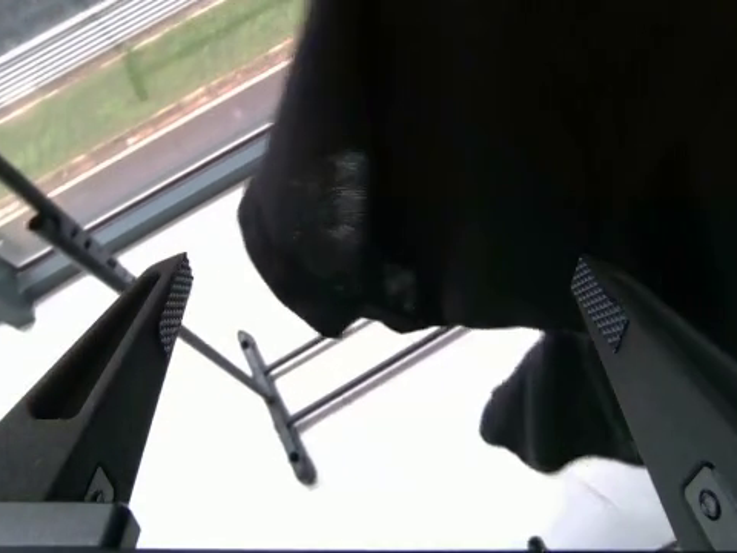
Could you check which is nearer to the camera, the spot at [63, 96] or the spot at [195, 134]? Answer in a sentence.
It's the spot at [63, 96].
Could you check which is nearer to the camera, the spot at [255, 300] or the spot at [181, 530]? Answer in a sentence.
It's the spot at [181, 530].
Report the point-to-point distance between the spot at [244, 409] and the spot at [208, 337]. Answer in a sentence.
I'd say 0.204 metres.
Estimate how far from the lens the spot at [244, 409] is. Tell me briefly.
Close to 1.116 metres.
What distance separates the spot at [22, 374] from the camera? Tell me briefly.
1.270 metres, roughly.
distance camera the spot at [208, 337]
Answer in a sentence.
The depth is 1.193 metres.
